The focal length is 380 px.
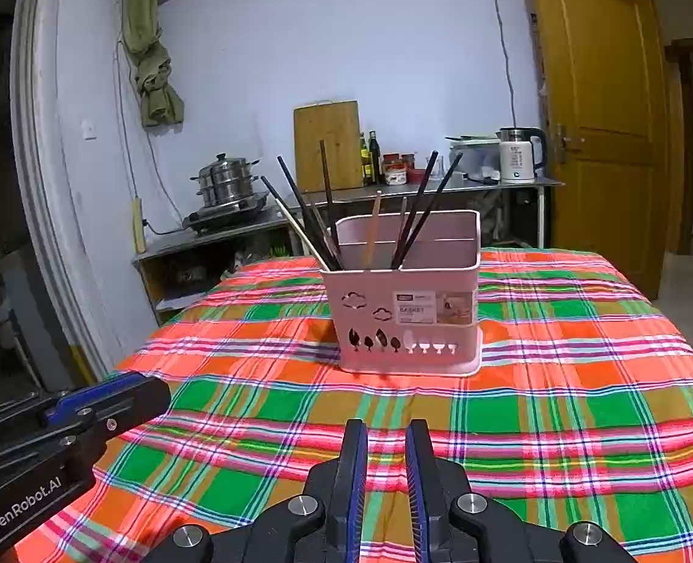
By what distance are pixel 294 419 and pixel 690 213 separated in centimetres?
363.9

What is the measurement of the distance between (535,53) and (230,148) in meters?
1.68

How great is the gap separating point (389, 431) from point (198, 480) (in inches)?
6.62

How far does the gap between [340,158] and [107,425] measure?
1.75 meters

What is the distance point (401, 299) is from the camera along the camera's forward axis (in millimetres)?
335

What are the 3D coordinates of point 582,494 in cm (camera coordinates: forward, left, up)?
(18.6, -15.8, -13.9)

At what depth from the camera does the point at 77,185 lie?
1.10m

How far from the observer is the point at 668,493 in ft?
0.51

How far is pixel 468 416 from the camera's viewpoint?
287mm

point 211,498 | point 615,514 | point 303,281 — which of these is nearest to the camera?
point 615,514

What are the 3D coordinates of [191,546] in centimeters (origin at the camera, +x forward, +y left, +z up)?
(5.8, 3.4, -5.2)

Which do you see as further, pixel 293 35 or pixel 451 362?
pixel 293 35

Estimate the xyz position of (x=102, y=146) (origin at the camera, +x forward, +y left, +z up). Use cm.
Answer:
(124.6, 101.3, 59.4)

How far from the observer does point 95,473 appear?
10.75 inches

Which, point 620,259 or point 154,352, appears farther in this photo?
point 620,259

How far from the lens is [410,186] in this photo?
161.5 cm

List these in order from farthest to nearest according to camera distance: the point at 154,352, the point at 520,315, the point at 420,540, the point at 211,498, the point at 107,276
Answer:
the point at 107,276 → the point at 154,352 → the point at 520,315 → the point at 211,498 → the point at 420,540

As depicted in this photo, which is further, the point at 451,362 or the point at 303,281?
the point at 303,281

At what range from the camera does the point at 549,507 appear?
0.607ft

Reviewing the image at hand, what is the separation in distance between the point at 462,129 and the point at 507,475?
1842mm

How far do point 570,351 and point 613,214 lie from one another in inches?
65.83

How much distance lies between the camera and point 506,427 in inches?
10.41

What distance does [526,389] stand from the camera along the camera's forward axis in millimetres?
299
